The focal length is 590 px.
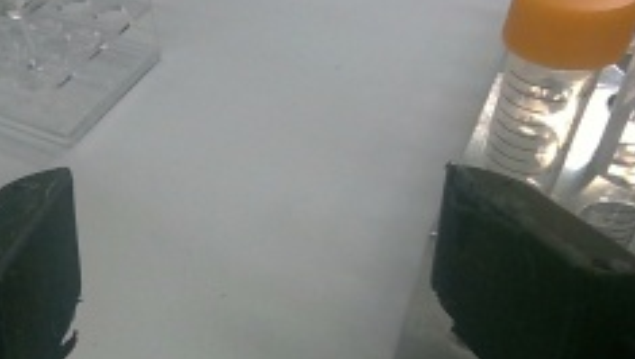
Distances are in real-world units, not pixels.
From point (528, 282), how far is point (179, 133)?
0.215m

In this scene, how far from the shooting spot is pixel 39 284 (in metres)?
0.076

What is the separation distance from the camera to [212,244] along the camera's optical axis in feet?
0.754

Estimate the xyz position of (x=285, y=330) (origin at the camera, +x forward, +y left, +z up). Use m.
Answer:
(0.205, 0.012, -0.053)

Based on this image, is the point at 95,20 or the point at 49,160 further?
the point at 95,20

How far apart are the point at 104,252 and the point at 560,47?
177mm

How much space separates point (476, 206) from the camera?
0.096 meters

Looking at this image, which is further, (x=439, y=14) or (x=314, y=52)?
(x=439, y=14)

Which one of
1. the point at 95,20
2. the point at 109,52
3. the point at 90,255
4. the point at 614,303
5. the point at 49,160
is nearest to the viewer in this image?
the point at 614,303

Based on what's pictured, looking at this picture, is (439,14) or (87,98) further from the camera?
(439,14)

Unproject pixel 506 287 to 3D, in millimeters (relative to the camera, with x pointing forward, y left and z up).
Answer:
(90, -27, -16)

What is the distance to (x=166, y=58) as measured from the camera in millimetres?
319

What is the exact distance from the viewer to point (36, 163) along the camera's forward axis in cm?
25.8

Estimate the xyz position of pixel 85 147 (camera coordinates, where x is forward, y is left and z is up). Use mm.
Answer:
(267, 110, 16)

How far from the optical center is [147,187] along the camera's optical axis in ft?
0.821

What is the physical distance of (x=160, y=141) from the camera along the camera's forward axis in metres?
0.271

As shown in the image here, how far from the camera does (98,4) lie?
0.295m

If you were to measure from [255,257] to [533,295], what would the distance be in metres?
0.152

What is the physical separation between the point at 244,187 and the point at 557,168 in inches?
5.57

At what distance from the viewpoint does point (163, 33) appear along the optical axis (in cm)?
33.7

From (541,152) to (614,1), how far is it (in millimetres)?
33

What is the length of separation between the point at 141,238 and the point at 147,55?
0.407 feet

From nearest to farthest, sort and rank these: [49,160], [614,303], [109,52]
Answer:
[614,303] < [49,160] < [109,52]
